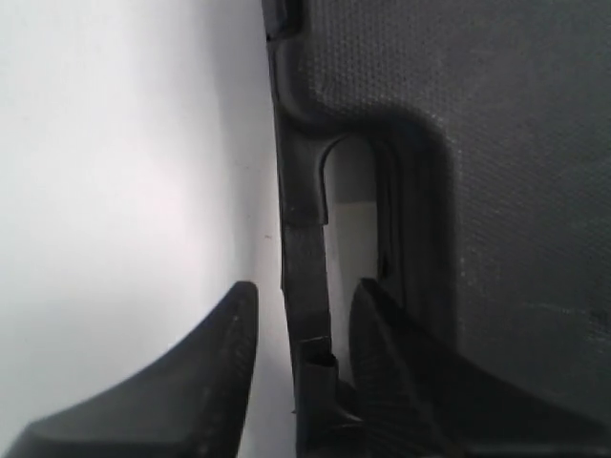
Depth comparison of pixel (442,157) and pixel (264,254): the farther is pixel (264,254).
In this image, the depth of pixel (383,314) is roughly 9.7 centimeters.
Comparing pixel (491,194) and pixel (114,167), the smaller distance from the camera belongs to pixel (491,194).
